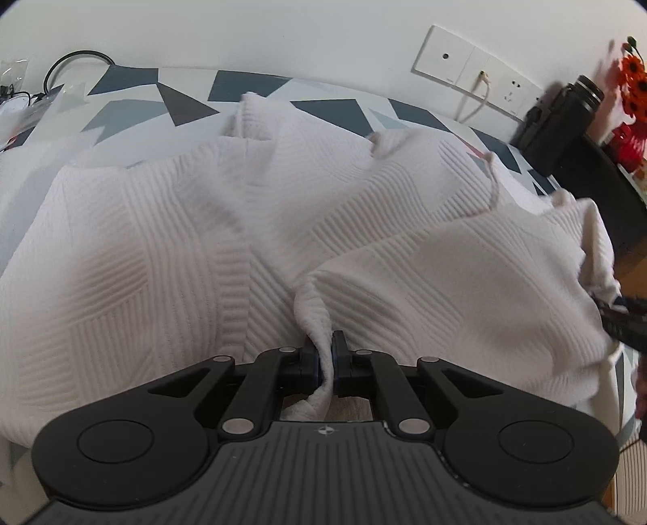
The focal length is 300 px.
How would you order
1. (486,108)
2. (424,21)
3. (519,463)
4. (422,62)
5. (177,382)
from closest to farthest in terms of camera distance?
(519,463)
(177,382)
(424,21)
(422,62)
(486,108)

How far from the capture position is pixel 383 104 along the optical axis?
1.369 ft

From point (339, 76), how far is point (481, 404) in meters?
0.487

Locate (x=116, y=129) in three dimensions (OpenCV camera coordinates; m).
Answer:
(-0.219, -0.146, 0.237)

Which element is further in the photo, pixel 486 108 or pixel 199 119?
pixel 486 108

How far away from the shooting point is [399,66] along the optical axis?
0.403m

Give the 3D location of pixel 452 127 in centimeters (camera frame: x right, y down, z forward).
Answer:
(22.6, -24.7, 45.6)

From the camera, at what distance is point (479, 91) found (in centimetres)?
43.9

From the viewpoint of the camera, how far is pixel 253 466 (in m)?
0.048

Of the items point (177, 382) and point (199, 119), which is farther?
point (199, 119)

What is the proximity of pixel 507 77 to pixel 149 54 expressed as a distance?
62.1cm

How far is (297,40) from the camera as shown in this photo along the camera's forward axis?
1.156ft

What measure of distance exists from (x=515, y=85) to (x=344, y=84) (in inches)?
13.66

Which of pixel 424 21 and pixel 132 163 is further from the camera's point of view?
pixel 424 21

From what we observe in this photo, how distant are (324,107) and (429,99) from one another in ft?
0.760

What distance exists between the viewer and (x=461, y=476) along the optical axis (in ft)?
0.139

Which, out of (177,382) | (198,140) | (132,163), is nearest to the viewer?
(177,382)

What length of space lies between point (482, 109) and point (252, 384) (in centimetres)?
61.6

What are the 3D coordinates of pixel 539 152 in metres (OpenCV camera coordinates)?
(0.456, -0.243, 0.483)

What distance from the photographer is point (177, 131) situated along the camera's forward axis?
25.5cm

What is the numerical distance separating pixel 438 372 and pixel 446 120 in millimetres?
521

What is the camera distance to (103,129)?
234mm

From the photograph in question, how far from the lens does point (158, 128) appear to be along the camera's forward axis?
252mm
